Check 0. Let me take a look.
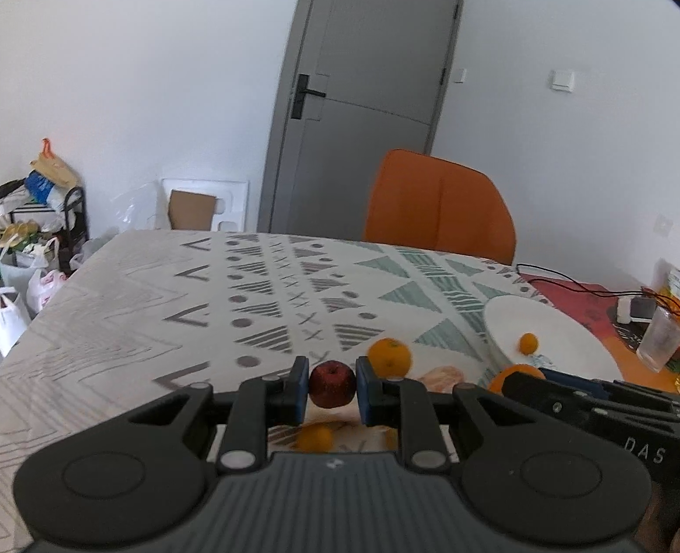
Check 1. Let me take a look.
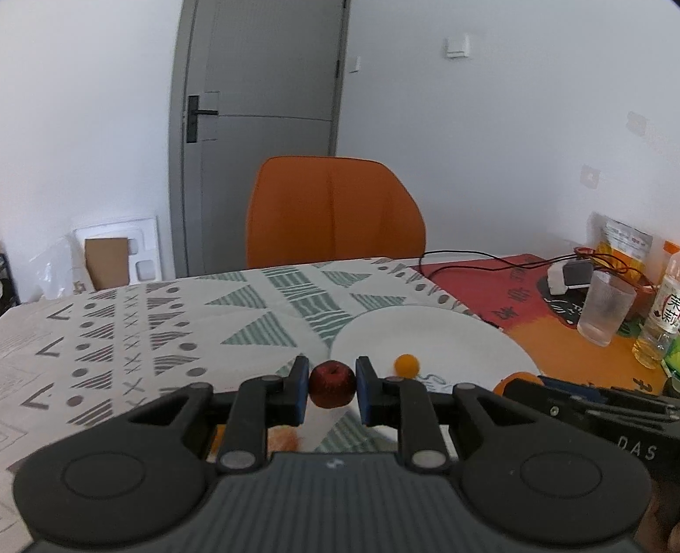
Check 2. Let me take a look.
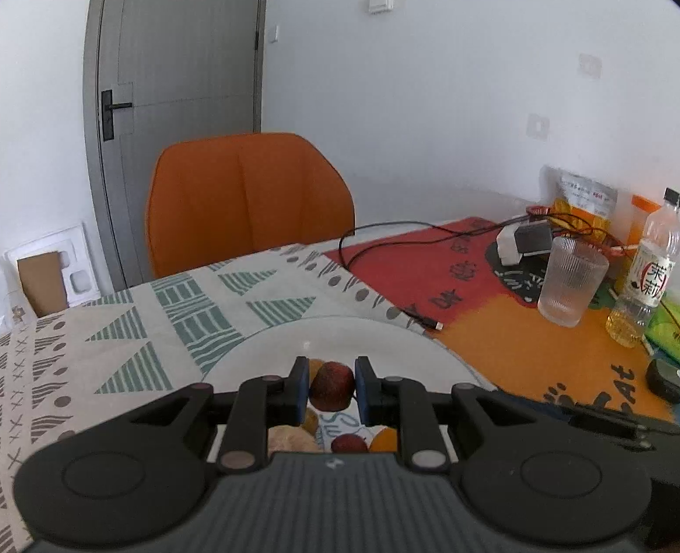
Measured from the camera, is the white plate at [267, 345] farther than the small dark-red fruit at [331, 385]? Yep
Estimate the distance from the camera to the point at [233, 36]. About 120.6 centimeters
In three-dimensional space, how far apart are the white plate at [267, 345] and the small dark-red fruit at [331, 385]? About 14.0 centimeters
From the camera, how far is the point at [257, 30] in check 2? About 125.5 centimeters
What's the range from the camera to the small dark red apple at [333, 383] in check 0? About 12.2 centimeters
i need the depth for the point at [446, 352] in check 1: About 32.8 centimeters
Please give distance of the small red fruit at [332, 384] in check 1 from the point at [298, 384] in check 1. About 2.0 centimeters
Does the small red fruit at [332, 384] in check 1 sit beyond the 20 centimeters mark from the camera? Nope
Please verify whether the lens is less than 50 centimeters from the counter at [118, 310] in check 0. Yep
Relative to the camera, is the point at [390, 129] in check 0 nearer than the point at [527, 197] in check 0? Nope
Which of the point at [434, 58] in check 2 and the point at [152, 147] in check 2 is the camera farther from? The point at [152, 147] in check 2
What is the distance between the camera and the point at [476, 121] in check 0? About 132.7 centimeters
